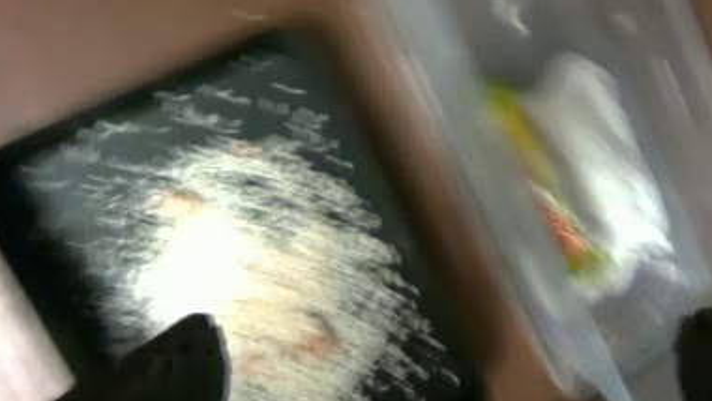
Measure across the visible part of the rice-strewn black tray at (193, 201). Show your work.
Physical size ≈ 20.9 cm
Opposite edges: (70, 364), (407, 218)
Size in the image = √((407 − 70)² + (364 − 218)²) = 367 px
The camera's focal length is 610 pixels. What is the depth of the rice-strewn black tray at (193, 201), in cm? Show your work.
Distance from the camera = focal length × physical size / size in the image = 610 × 20.9 / 367 = 34.7 cm
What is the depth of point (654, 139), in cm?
44.5
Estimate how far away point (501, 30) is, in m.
0.413
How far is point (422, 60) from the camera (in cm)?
39.9
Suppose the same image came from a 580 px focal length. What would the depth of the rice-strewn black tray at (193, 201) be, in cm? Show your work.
Distance from the camera = focal length × physical size / size in the image = 580 × 20.9 / 367 = 33.0 cm
